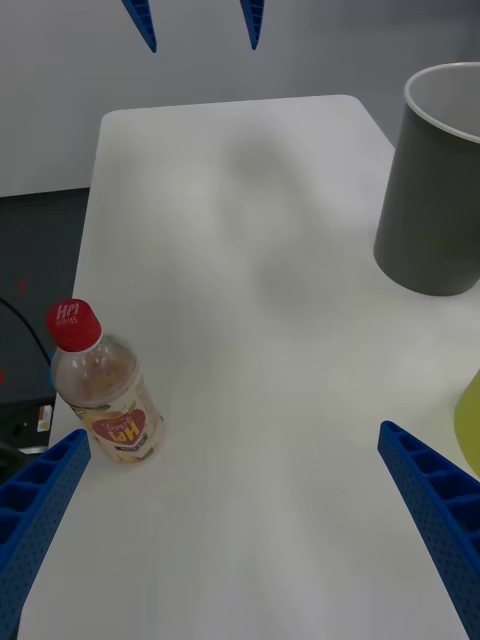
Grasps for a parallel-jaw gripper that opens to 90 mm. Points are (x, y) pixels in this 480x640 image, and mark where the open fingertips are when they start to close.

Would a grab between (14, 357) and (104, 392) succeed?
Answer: No

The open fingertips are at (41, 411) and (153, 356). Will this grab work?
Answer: No

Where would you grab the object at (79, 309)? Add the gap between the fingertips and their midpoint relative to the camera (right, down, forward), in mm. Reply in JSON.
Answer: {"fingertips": [[43, 365], [121, 325]], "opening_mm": 59, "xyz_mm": [-109, 16, 280]}

